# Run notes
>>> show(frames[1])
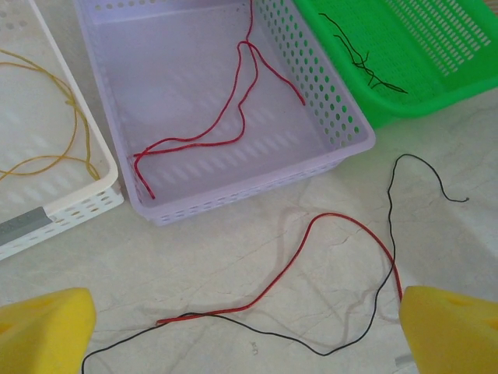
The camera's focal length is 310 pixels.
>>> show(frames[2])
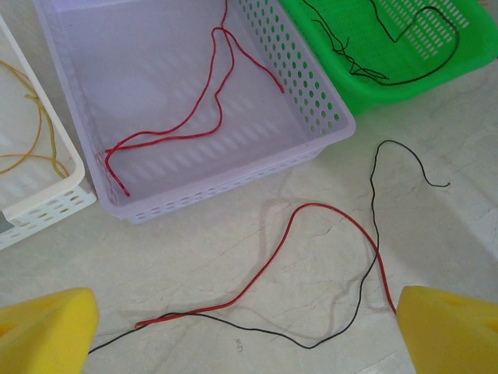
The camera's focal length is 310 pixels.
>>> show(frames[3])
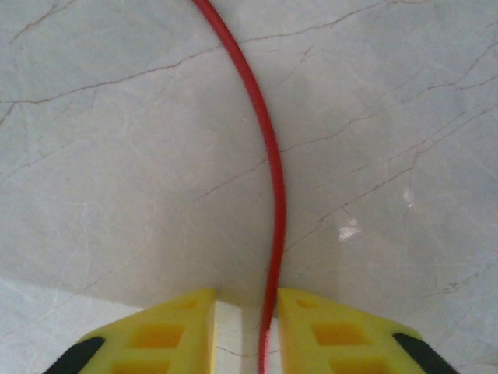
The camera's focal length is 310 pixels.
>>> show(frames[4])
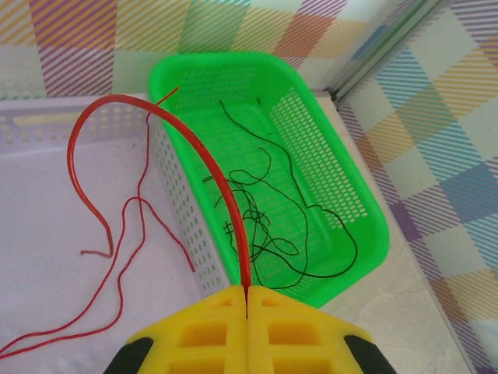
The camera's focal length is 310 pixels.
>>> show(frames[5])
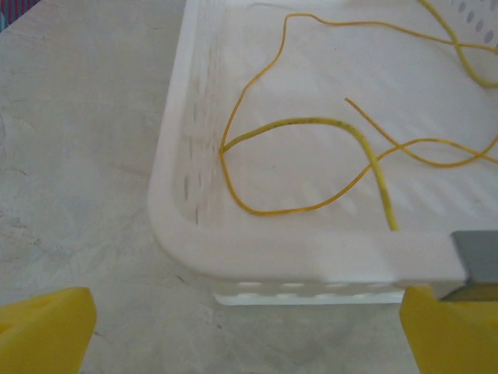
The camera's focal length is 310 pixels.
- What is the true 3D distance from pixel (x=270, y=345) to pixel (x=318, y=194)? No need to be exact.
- around 3 in
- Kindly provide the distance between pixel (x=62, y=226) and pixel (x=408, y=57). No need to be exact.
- around 11 in
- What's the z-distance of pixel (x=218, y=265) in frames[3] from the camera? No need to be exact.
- around 4 in
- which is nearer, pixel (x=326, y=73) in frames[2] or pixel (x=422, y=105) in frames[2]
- pixel (x=326, y=73) in frames[2]
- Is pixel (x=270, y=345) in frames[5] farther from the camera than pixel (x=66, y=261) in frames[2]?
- no
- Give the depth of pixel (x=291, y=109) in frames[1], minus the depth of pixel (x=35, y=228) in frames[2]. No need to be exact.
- 5 in
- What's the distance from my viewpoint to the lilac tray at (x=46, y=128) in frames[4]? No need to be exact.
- around 14 in
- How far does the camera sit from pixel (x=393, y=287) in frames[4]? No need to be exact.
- around 21 in
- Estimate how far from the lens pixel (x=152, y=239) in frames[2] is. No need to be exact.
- around 12 in
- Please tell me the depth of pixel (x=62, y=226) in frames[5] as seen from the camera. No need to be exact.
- around 6 in
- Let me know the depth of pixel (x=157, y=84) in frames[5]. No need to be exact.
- around 9 in
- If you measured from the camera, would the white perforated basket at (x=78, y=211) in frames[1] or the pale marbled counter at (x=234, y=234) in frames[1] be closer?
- the white perforated basket
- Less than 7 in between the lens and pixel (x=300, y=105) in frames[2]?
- no
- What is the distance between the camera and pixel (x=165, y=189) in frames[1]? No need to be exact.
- around 14 in
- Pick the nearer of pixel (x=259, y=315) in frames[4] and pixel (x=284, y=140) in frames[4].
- pixel (x=259, y=315) in frames[4]
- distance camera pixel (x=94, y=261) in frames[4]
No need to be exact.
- around 14 in
